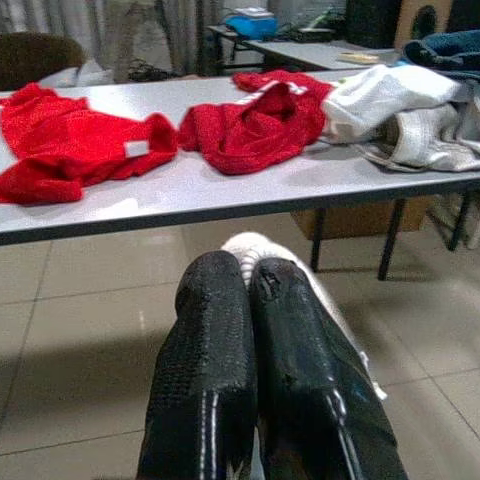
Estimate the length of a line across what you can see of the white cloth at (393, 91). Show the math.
Physical size ≈ 14.9 cm
Edge pixels: (328, 119), (436, 74)
Size in the image = √((436 - 328)² + (119 - 74)²) = 117 px
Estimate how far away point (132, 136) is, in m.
0.52
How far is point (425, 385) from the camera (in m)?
1.07
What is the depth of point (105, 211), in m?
0.42
